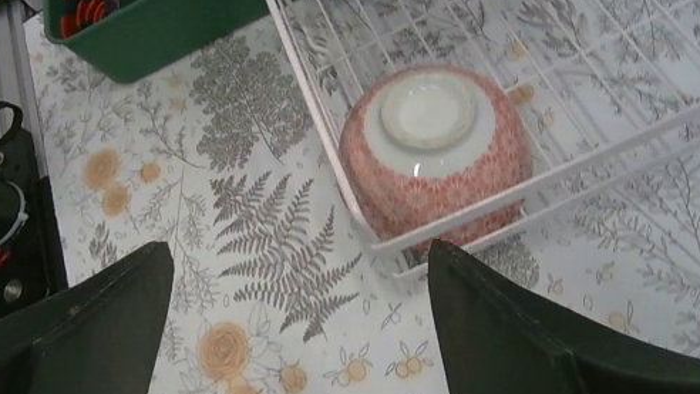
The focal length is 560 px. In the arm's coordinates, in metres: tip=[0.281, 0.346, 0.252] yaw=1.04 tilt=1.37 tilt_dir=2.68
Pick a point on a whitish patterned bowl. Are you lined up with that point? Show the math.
Whitish patterned bowl: at (434, 141)
Going straight down, the gripper lands at: (427, 381)
Offset right in the picture ≈ 0.030 m
Offset up in the picture ≈ 0.099 m
Picture right, in the arm's axes = (cos(yaw), sin(yaw)) = (cos(1.04), sin(1.04)) = (0.506, 0.862)
Picture up, in the arm's axes = (-sin(yaw), cos(yaw)) = (-0.862, 0.506)
Move = offset right × picture right + offset up × picture up = 0.030 × (0.506, 0.862) + 0.099 × (-0.862, 0.506) = (-0.070, 0.076) m
Target = tip + move = (0.281, 0.346) + (-0.070, 0.076) = (0.211, 0.422) m
Length of the move = √((-0.070)² + 0.076²) = 0.103 m
Lined up (within 0.02 m)? 0.103 ≥ 0.02, so no
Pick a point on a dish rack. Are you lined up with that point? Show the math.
Dish rack: at (618, 34)
Going straight down, the gripper lands at: (427, 381)
Offset right in the picture ≈ 0.156 m
Offset up in the picture ≈ 0.218 m
Picture right, in the arm's axes = (cos(yaw), sin(yaw)) = (cos(1.04), sin(1.04)) = (0.506, 0.862)
Picture up, in the arm's axes = (-sin(yaw), cos(yaw)) = (-0.862, 0.506)
Move = offset right × picture right + offset up × picture up = 0.156 × (0.506, 0.862) + 0.218 × (-0.862, 0.506) = (-0.109, 0.245) m
Target = tip + move = (0.281, 0.346) + (-0.109, 0.245) = (0.172, 0.591) m
Length of the move = √((-0.109)² + 0.245²) = 0.268 m
Lined up (within 0.02 m)? 0.268 ≥ 0.02, so no
